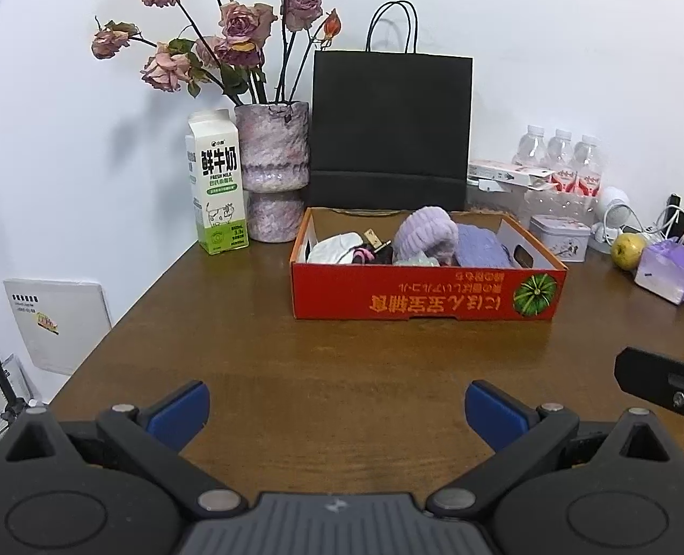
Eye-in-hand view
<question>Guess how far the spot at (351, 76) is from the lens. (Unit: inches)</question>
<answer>22.4 inches</answer>
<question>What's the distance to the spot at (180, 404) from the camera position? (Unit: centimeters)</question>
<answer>11.2 centimeters</answer>
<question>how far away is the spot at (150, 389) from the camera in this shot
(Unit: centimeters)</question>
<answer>34.0 centimeters</answer>
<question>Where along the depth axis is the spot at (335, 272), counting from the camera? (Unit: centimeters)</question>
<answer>42.7 centimeters</answer>
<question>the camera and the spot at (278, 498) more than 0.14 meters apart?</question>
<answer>no</answer>
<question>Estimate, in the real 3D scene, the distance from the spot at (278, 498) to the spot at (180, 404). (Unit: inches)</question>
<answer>2.6 inches</answer>
